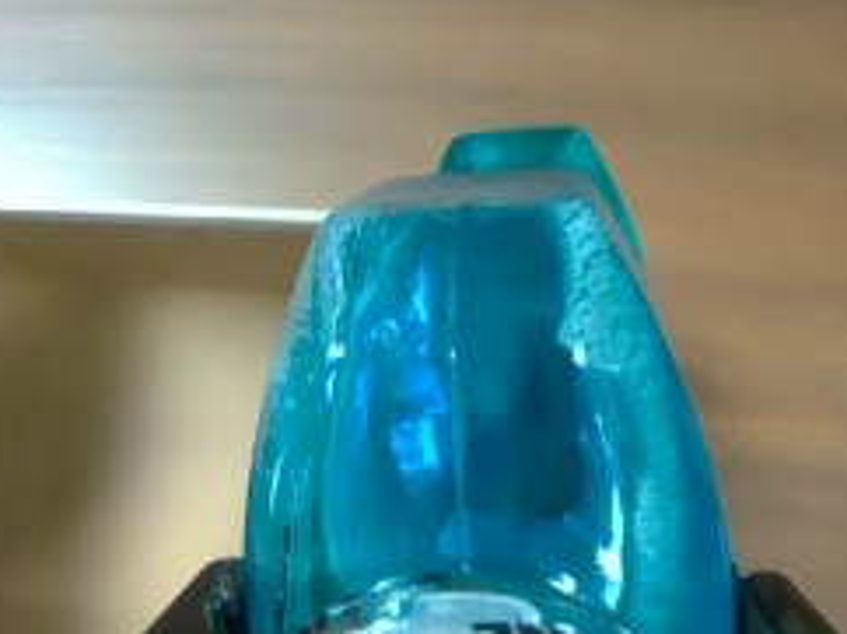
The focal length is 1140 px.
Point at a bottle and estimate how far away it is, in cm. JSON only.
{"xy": [491, 576], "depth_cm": 7.6}
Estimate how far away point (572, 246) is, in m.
0.086
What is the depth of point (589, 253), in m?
0.086
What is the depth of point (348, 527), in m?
0.080
